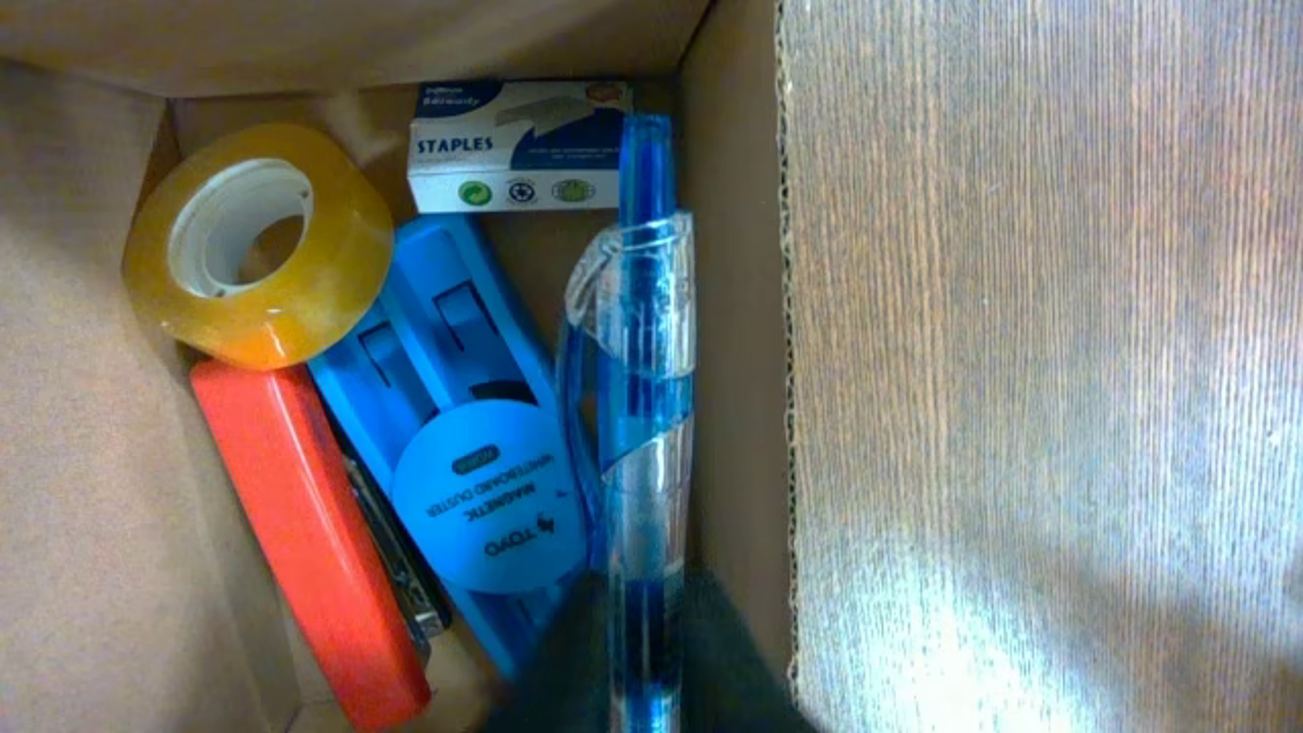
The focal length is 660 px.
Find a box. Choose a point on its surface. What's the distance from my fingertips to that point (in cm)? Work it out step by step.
Where the fingertips would meet: pixel (646, 602), depth ~ 9.5 cm
Box: pixel (514, 145), depth ~ 15.0 cm
Ahead = object depth - fingertip depth = 15.0 - 9.5 = 5.5 cm
Right of the fingertips ~ -3.1 cm
Down from the fingertips ~ -8.4 cm
Distance = sqrt(ahead**2 + right**2 + down**2) = sqrt(5.5**2 + (-3.1)**2 + (-8.4)**2) = 10.5 cm
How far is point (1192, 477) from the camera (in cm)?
22.0
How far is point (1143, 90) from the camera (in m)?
0.19
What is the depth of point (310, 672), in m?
0.21
